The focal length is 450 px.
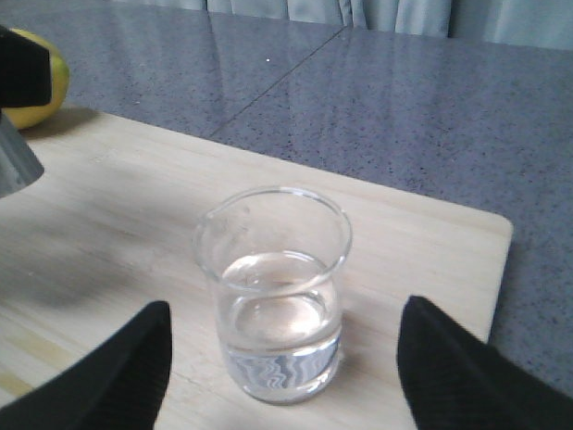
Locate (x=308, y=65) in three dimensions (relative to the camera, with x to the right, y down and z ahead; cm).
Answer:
(2.3, -15.4, 46.4)

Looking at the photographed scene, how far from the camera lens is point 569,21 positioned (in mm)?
461

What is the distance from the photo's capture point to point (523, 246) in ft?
0.784

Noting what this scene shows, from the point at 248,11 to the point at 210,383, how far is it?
56.0cm

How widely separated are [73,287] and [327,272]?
0.130m

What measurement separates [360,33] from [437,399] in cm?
51.6

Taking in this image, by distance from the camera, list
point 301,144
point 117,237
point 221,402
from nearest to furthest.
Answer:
point 221,402 < point 117,237 < point 301,144

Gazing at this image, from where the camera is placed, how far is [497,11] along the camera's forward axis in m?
0.488

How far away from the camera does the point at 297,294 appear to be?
0.124 metres

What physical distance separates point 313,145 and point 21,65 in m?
0.209

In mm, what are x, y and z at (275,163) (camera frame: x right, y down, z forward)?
(-7, -32, 279)

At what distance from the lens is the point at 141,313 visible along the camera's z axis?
0.104m

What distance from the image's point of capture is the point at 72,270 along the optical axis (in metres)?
0.210

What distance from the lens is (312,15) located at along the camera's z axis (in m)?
0.577

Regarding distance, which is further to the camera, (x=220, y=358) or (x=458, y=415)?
(x=220, y=358)

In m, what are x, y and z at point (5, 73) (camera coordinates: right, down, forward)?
(-0.094, -0.047, 0.154)

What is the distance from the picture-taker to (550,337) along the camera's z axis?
7.64 inches

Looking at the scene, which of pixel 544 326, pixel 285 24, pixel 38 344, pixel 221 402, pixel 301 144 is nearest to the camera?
pixel 221 402

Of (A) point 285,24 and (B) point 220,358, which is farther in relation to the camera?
(A) point 285,24

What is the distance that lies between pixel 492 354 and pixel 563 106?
0.358 meters

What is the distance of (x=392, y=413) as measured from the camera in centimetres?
15.1

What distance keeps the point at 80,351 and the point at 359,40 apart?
1.501ft

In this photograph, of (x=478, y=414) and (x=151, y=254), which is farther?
(x=151, y=254)
